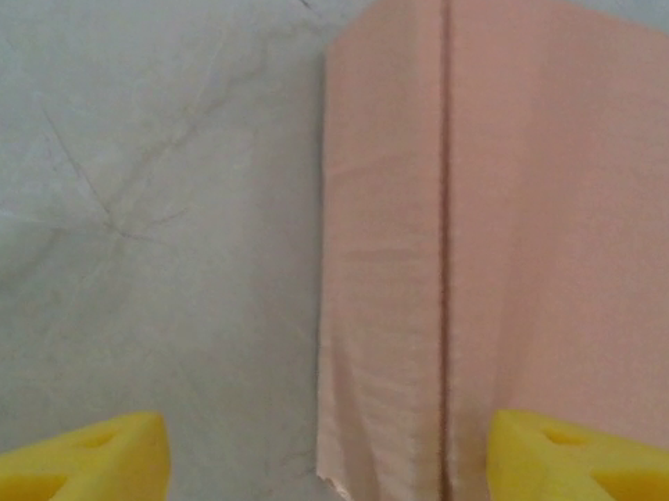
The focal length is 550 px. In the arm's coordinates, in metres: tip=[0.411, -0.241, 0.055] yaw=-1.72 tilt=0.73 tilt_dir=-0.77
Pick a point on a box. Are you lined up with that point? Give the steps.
Box: at (550, 168)
Spot straight below the gripper: (259, 407)
Error right in the picture: about 0.043 m
Error up in the picture: about 0.049 m
Picture right, in the arm's axes = (cos(yaw), sin(yaw)) = (cos(-1.72), sin(-1.72)) = (-0.149, -0.989)
Picture up, in the arm's axes = (-sin(yaw), cos(yaw)) = (0.989, -0.149)
Move = error right * picture right + error up * picture up = 0.043 * (-0.149, -0.989) + 0.049 * (0.989, -0.149) = (0.042, -0.050) m
Target = tip + move = (0.411, -0.241) + (0.042, -0.050) = (0.453, -0.291) m
Distance to move = sqrt(0.042^2 + (-0.050)^2) = 0.065 m
Lined up (within 0.02 m)? 0.065 >= 0.02, so no
